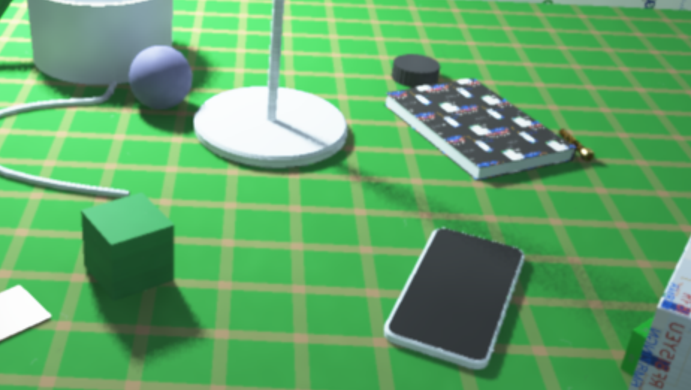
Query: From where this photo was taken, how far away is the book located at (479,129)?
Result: 966 mm.
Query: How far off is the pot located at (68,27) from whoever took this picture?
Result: 969 mm.
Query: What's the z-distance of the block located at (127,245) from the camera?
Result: 677 mm.
